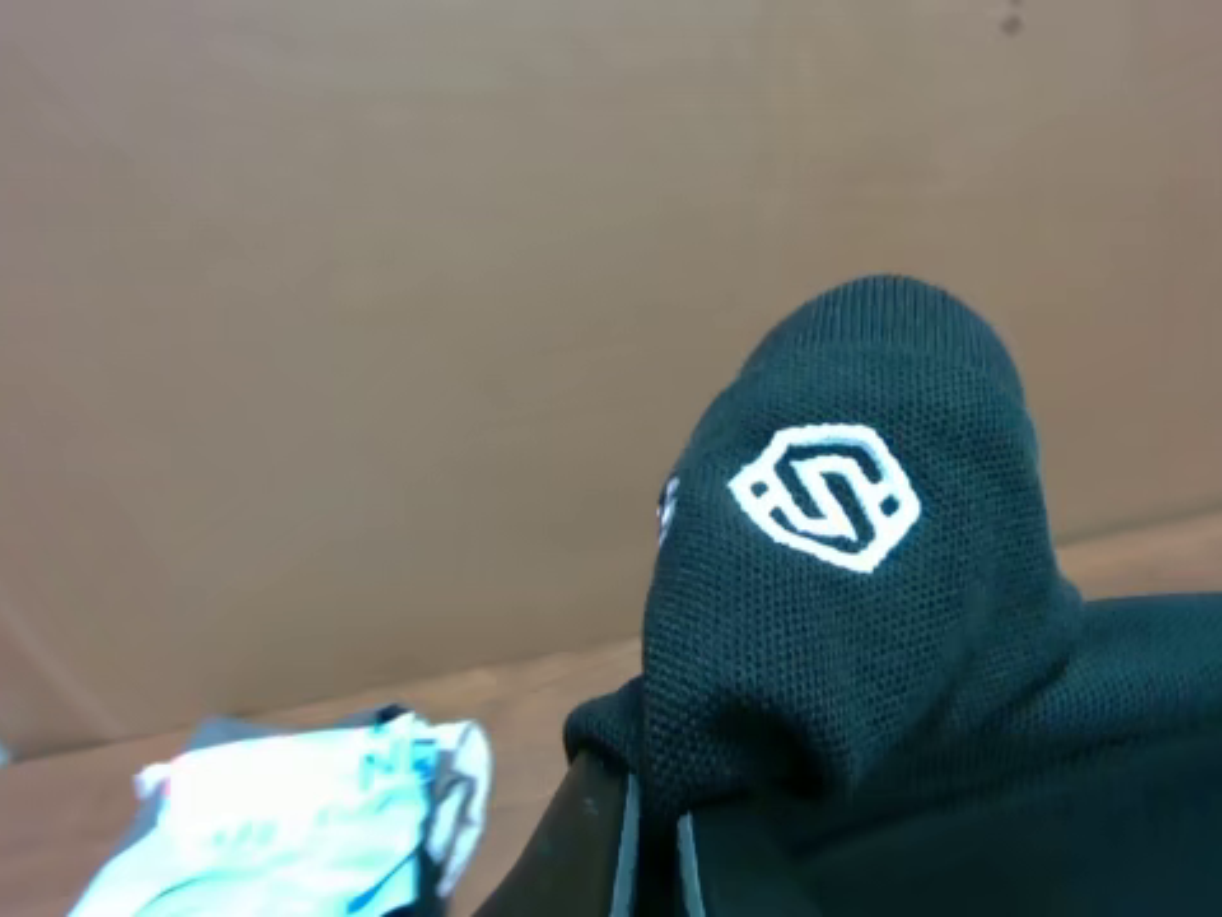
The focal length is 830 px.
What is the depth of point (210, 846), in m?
0.569
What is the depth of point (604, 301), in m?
0.643
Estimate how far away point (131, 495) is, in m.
0.652
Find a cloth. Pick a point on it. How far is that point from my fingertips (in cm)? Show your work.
Where the fingertips would meet: pixel (654, 753), depth ≈ 9.5 cm
Cloth: pixel (316, 824), depth ≈ 57.1 cm
Ahead = object depth - fingertip depth = 57.1 - 9.5 = 47.6 cm
Right of the fingertips ≈ -23.9 cm
Down from the fingertips ≈ 21.8 cm
Distance = √(ahead² + right² + down²) = √(47.6² + (-23.9)² + 21.8²) = 57.6 cm
